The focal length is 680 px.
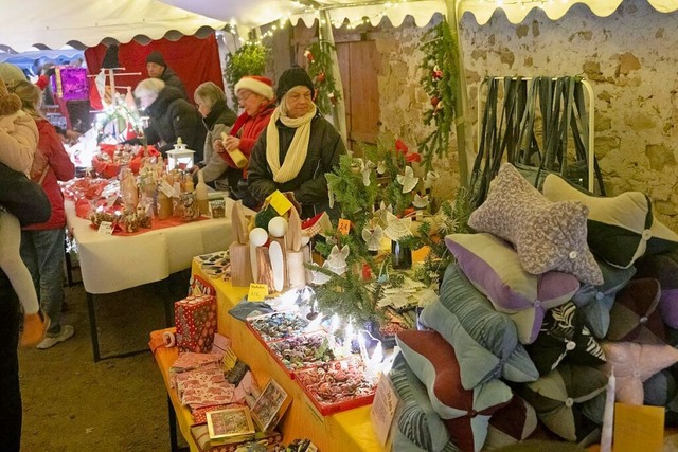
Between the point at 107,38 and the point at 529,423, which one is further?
the point at 107,38

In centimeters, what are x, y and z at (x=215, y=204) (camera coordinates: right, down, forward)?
(-74, -13, 407)

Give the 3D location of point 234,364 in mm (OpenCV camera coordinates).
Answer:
(-391, 520, 2539)

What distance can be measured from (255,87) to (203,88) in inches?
35.0

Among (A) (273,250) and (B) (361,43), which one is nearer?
(A) (273,250)

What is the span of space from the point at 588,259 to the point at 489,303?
0.73 ft

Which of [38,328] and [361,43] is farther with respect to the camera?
[361,43]

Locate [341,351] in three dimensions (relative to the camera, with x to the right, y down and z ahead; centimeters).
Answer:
(1, 39, 210)

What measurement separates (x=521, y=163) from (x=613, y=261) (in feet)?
4.76

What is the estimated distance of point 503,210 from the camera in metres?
1.51

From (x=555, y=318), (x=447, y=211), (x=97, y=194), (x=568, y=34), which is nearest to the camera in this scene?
(x=555, y=318)

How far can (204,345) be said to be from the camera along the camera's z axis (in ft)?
9.20

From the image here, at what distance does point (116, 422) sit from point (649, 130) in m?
2.93

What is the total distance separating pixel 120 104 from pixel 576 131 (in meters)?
4.18

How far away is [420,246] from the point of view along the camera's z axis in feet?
7.32

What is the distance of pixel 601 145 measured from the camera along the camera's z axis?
335 centimetres

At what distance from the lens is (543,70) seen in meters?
3.77

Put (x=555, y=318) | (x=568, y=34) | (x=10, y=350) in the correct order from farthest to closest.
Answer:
(x=568, y=34), (x=10, y=350), (x=555, y=318)

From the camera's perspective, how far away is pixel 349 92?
20.9ft

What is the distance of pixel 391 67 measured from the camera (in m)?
5.57

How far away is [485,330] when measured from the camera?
1.39 metres

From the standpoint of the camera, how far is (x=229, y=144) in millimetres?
4480

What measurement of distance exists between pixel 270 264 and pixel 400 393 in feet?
3.75
